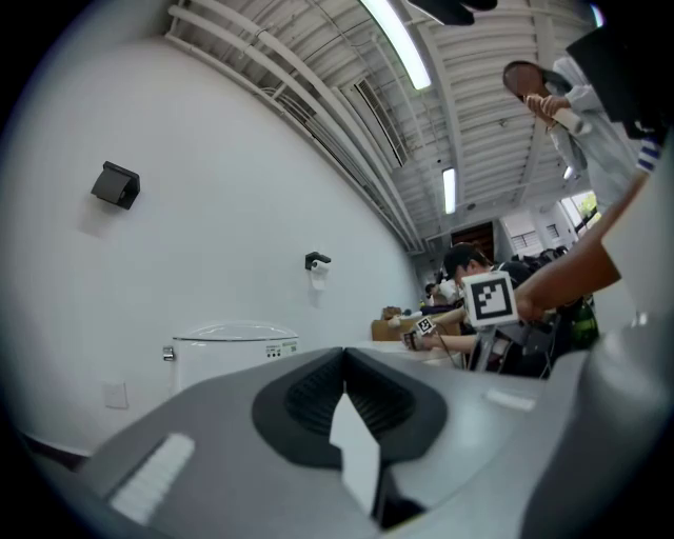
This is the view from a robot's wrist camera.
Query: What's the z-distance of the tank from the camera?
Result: 33 centimeters
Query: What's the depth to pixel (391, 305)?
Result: 236 centimeters
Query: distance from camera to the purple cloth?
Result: not in view
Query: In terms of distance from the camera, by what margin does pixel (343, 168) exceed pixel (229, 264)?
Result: 123 centimeters
